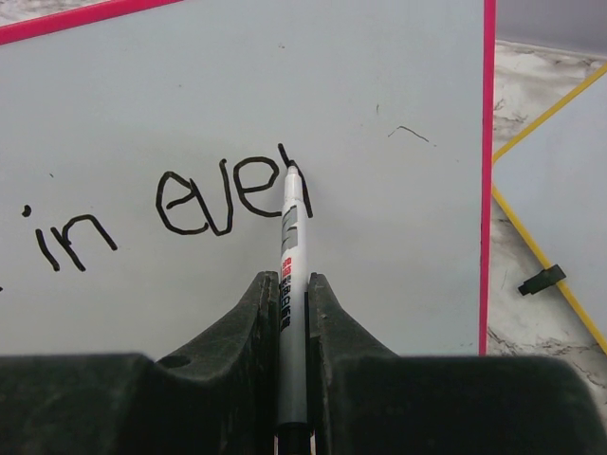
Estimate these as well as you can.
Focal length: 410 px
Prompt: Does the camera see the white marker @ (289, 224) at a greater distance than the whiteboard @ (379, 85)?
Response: nope

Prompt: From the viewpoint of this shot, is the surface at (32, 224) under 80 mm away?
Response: nope

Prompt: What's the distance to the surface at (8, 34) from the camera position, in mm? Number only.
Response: 157

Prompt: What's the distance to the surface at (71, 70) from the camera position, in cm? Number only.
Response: 16.6

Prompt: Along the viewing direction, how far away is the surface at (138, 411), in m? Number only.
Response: 0.034

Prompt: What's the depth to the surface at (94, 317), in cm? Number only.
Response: 22.4

